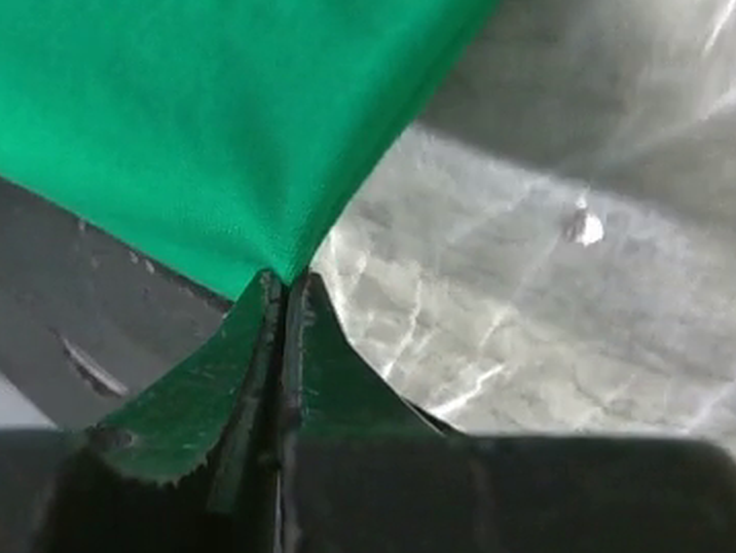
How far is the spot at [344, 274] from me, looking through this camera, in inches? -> approx. 10.2 inches
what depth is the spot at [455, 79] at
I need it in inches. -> approx. 8.3 inches
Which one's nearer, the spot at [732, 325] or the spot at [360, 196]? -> the spot at [732, 325]
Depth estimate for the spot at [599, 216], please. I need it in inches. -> approx. 7.7 inches
